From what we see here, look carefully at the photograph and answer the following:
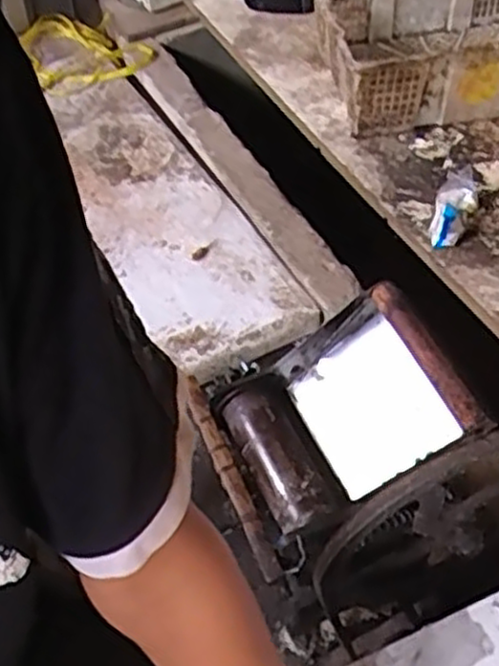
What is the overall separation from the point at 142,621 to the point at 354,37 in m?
1.279

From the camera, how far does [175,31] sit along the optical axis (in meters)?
1.581

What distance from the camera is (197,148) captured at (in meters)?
1.354

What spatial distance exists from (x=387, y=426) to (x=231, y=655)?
0.798 metres

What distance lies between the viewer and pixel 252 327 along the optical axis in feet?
3.571

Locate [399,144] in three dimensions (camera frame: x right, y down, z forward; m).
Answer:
(0.246, -0.311, 1.263)

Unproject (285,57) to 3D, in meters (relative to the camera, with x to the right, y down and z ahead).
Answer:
(0.066, -0.515, 1.421)

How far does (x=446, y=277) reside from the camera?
3.630ft

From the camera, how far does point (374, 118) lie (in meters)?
1.252

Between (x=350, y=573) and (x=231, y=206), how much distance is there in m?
0.723

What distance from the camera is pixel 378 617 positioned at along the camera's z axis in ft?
2.717

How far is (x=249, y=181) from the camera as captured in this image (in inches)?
49.94

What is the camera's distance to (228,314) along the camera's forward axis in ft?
3.611

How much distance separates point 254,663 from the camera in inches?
15.75

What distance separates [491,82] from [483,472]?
758 millimetres

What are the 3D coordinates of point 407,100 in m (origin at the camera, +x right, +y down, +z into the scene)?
(0.253, -0.374, 1.229)
